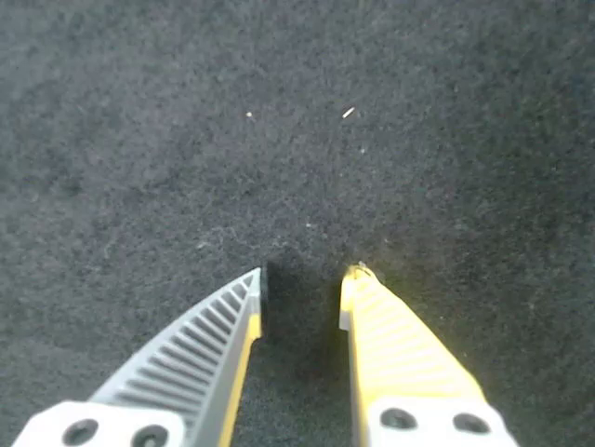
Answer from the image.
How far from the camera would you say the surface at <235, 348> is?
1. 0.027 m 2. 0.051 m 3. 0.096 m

3

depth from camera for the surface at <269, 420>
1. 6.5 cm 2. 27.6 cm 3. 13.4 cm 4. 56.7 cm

3

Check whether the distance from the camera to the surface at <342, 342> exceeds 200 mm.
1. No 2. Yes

1

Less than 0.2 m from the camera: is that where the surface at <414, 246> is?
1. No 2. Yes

2

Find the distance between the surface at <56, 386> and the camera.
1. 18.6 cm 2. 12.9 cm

2

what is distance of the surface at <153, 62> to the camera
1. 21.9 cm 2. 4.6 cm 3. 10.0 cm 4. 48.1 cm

3

